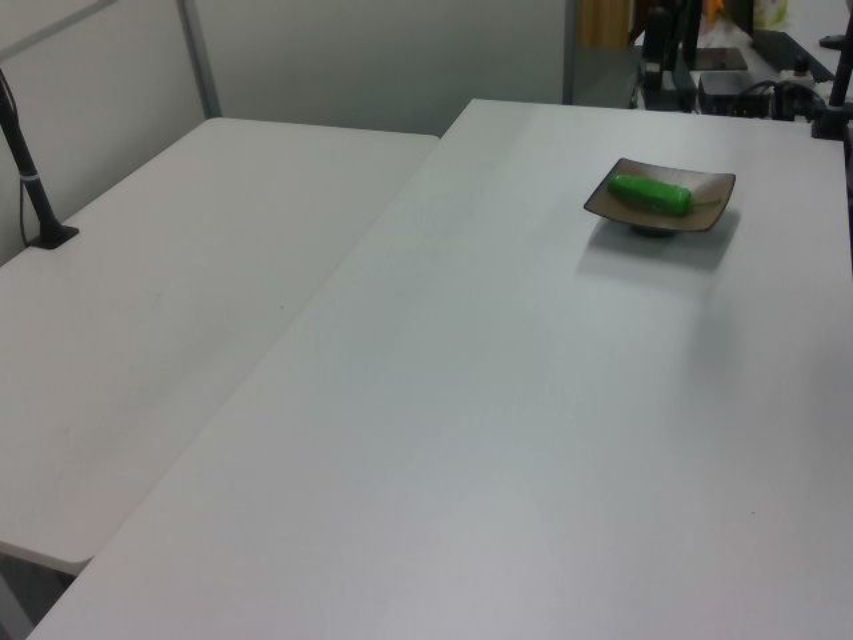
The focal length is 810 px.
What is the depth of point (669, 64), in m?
1.11
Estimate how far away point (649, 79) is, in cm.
103.9
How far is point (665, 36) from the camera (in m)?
0.99
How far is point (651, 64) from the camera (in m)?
1.03
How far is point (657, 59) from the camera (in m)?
1.01
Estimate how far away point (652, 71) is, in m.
1.03
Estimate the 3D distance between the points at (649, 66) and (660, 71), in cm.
1.6
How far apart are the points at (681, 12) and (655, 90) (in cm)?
9.7
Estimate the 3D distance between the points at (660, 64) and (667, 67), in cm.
9.9
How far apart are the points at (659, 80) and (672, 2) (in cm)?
9.4
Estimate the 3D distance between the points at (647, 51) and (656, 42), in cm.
3.5
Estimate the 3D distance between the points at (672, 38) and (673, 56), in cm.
9.6
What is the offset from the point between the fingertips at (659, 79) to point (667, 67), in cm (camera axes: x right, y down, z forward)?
2.0, -2.5, 3.0
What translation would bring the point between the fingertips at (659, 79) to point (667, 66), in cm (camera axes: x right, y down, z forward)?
1.9, -2.7, 2.9
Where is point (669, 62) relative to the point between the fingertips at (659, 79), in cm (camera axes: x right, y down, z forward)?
2.2, -3.1, 2.5
